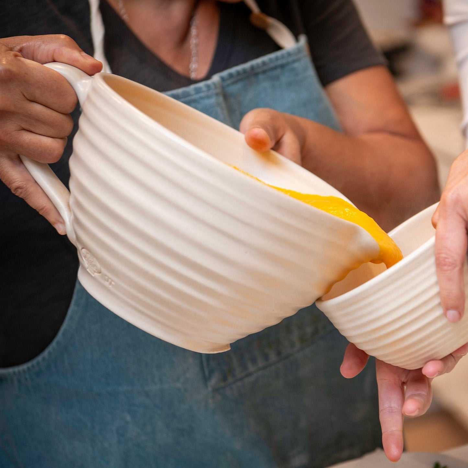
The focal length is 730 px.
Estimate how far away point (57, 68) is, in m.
0.563
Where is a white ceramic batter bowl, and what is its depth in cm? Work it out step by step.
Location: (191, 220)
Edges: (51, 66), (315, 299)
Span in the image = sqrt((315 - 51)^2 + (299 - 66)^2) = 352 px
Actual span: about 25.3 cm
Distance from the camera = focal length * actual span / span in the image = 730 * 25.3 / 352 = 52.5 cm
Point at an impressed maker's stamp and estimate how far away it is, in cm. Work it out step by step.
Location: (91, 262)
Edges: (83, 248), (97, 274)
Span in the image = sqrt((97 - 83)^2 + (274 - 248)^2) = 30 px
Actual span: about 2.3 cm
Distance from the camera = focal length * actual span / span in the image = 730 * 2.3 / 30 = 56.0 cm
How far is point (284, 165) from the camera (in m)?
0.700
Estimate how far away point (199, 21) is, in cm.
88.7
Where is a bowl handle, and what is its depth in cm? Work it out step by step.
Location: (45, 170)
Edges: (70, 66), (70, 240)
Span in the image = 240 - 66 = 174 px
Actual span: about 13.8 cm
Distance from the camera = focal length * actual span / span in the image = 730 * 13.8 / 174 = 57.9 cm
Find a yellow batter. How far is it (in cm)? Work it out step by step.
Location: (348, 215)
Edges: (232, 166), (402, 254)
Span in the image = sqrt((402 - 232)^2 + (254 - 166)^2) = 191 px
Actual span: about 15.6 cm
Distance from the camera = focal length * actual span / span in the image = 730 * 15.6 / 191 = 59.6 cm
